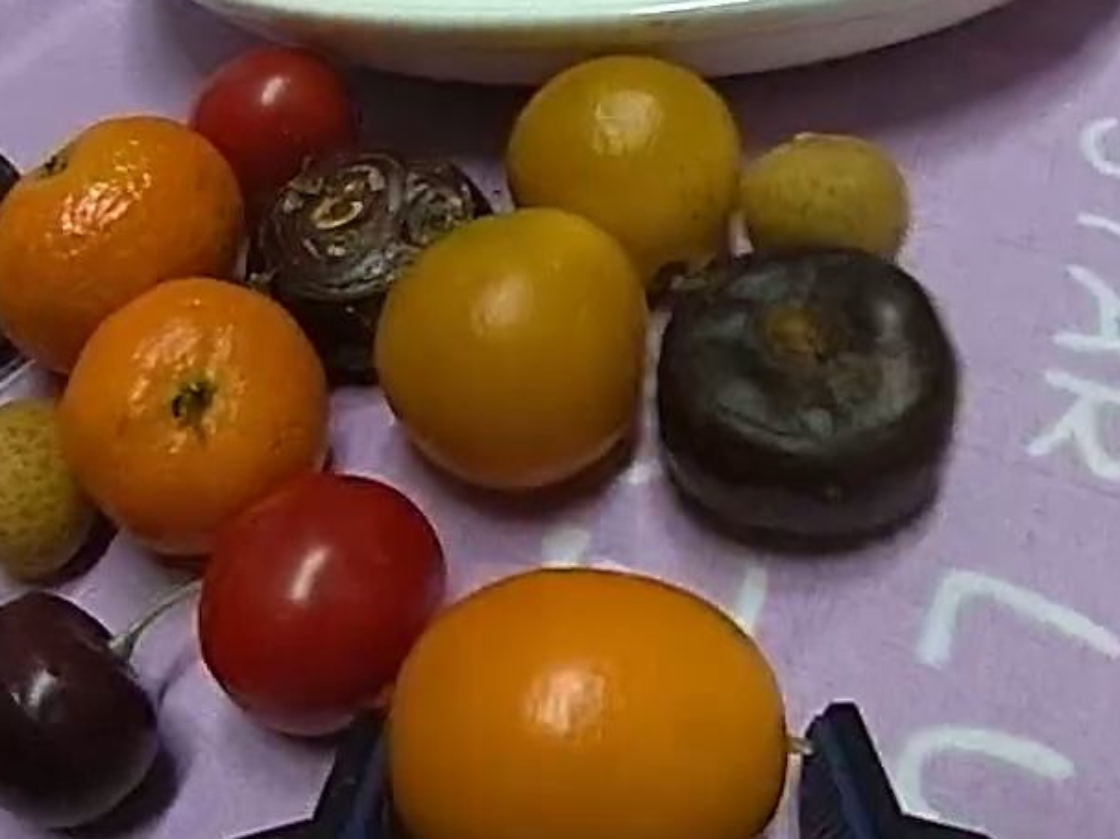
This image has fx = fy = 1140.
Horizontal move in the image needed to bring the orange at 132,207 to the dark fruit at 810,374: right.
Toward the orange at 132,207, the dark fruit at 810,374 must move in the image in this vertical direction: up.
